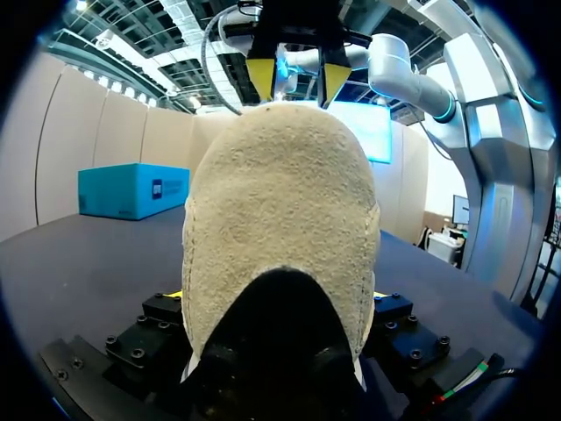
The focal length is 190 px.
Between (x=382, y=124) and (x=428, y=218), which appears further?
(x=428, y=218)

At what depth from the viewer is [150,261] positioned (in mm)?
189

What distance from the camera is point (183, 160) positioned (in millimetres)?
2398

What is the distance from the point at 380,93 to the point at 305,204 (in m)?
0.50

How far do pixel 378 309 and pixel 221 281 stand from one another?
7.5 centimetres

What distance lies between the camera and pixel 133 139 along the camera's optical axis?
65.45 inches

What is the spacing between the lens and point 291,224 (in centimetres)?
6.1

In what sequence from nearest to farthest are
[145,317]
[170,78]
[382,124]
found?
[145,317] < [382,124] < [170,78]

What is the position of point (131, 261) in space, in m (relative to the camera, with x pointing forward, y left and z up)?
(0.177, 0.188, -0.060)

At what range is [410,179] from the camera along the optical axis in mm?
2179

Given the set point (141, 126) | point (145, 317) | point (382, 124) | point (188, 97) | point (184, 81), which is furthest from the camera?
point (188, 97)

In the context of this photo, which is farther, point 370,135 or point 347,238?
point 370,135

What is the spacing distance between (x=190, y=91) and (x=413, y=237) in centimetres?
678.9

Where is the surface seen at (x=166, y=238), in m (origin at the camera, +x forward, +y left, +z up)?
(0.280, 0.195, -0.041)

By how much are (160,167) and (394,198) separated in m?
2.58

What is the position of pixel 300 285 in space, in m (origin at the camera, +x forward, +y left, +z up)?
(0.053, -0.006, -0.021)

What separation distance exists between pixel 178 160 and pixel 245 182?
9.176 feet

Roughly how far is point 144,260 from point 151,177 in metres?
0.32

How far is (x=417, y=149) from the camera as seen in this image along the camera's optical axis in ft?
6.98

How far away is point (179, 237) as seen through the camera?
11.64 inches

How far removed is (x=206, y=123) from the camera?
2360 millimetres

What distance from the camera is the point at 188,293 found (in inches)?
2.36

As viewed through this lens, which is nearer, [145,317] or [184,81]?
[145,317]
